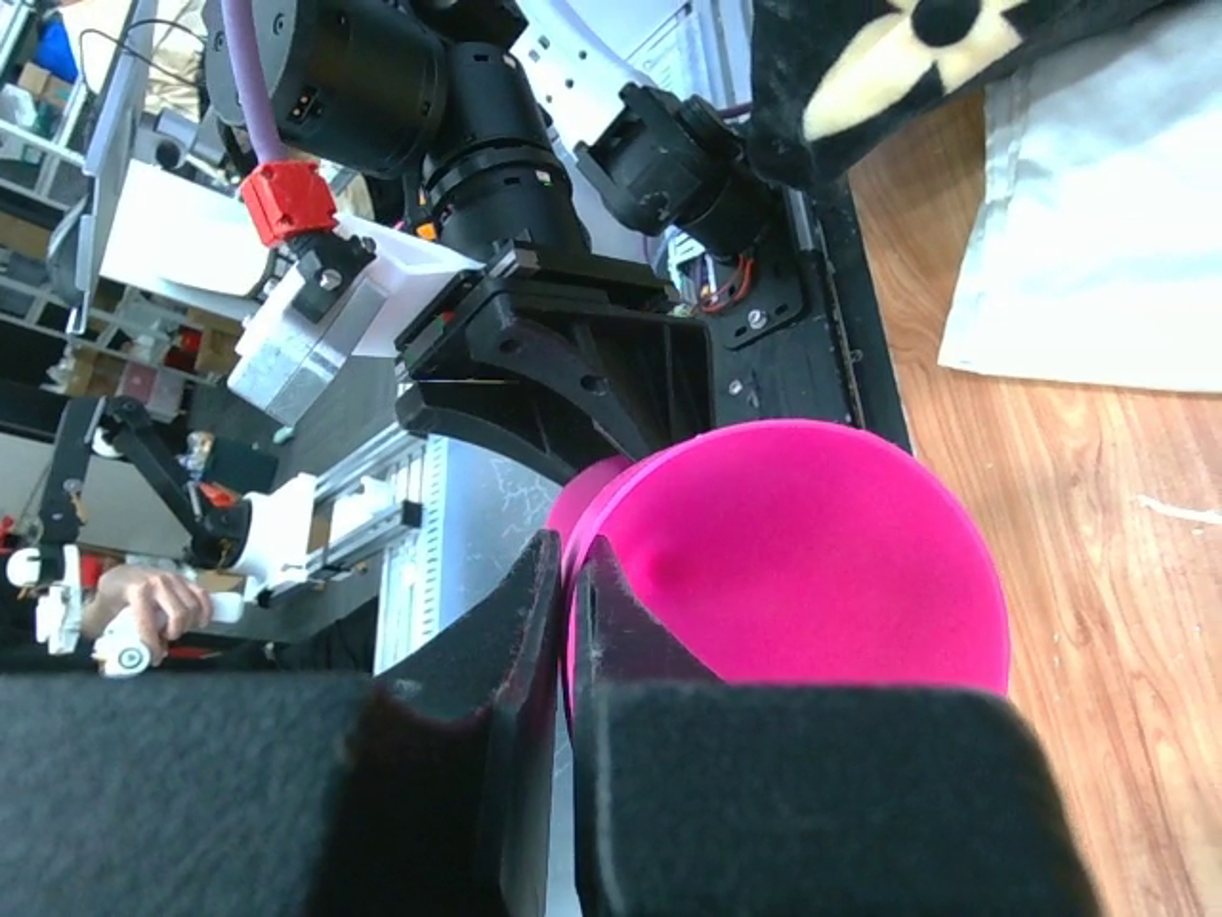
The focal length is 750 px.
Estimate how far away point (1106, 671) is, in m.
0.328
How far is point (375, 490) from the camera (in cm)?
91.0
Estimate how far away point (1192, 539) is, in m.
0.318
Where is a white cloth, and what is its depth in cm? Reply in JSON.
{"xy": [1093, 268], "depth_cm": 35.9}
